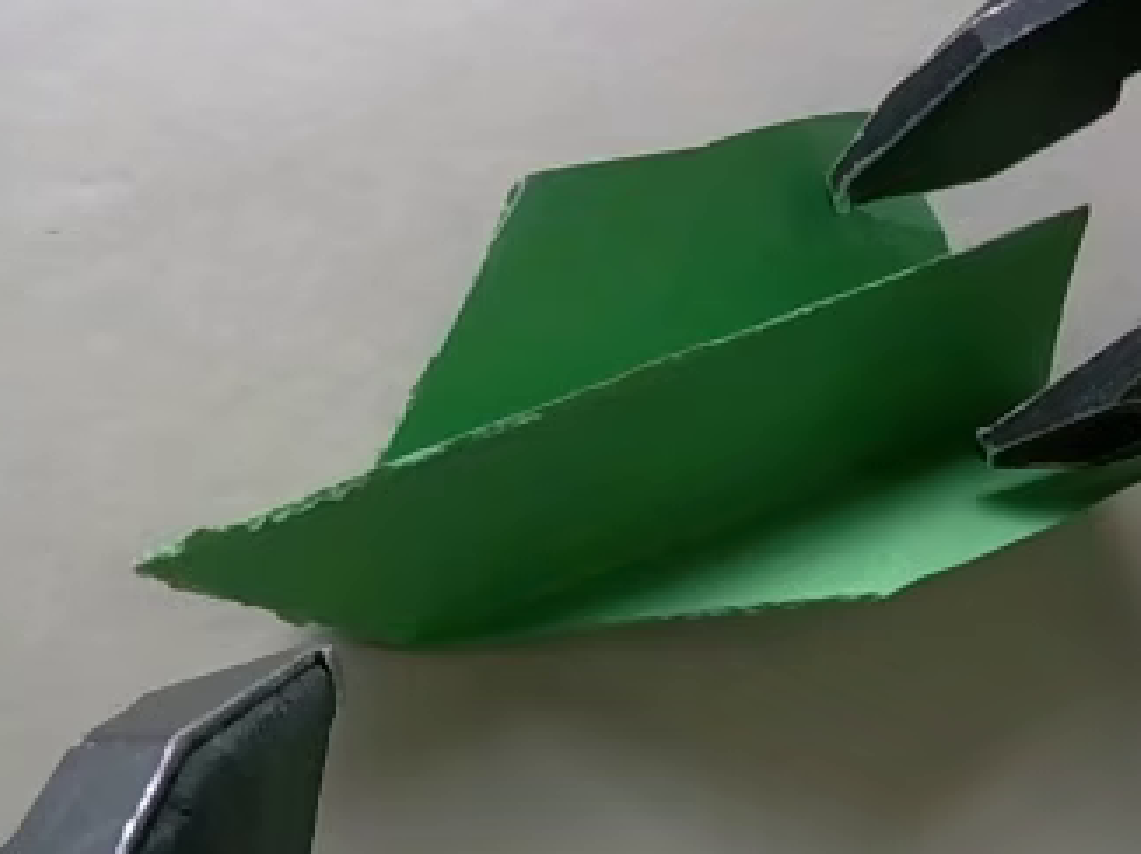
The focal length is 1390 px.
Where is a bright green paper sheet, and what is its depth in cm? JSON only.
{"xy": [708, 390], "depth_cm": 17.5}
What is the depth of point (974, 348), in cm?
19.7
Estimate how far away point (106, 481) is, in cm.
17.8
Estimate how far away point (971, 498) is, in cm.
19.8
